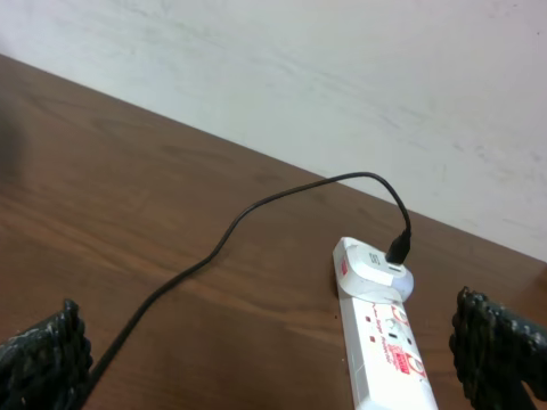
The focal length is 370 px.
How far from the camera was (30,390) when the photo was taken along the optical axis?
0.230ft

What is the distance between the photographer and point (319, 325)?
33.9 centimetres

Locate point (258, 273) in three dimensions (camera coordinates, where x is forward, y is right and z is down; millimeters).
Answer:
(366, -15, 68)

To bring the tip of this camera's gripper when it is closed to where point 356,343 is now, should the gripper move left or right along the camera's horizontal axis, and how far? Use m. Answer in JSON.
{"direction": "right", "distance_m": 0.073}

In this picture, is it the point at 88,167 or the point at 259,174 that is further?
the point at 259,174

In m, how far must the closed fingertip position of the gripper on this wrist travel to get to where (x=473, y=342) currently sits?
0.051

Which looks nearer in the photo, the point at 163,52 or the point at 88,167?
the point at 88,167

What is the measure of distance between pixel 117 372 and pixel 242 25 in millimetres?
471

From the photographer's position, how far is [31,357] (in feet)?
0.235

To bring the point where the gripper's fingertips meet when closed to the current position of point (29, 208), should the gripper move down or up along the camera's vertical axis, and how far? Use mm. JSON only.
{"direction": "up", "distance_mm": 31}

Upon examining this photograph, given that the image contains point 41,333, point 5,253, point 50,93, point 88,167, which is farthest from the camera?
point 50,93

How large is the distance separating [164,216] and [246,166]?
196 mm

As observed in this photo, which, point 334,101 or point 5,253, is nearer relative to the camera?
point 5,253

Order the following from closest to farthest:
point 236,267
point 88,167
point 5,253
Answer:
1. point 5,253
2. point 236,267
3. point 88,167

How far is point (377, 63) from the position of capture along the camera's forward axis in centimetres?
53.8

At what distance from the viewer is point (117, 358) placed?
0.246 metres

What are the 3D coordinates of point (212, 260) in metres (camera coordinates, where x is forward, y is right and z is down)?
(0.361, -0.060, 0.054)

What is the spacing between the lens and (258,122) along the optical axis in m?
0.595

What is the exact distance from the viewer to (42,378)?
0.243 feet

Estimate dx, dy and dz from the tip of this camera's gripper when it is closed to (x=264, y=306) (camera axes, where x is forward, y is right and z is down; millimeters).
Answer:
(239, -5, 57)

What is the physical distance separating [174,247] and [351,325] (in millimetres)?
180

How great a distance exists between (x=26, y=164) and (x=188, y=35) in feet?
0.964

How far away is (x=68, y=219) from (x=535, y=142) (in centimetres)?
64.9

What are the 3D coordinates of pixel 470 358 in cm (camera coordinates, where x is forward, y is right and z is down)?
(9.1, 4.8, 3.7)

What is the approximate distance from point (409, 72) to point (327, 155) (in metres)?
0.172

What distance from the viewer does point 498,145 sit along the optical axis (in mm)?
584

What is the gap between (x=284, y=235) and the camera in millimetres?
441
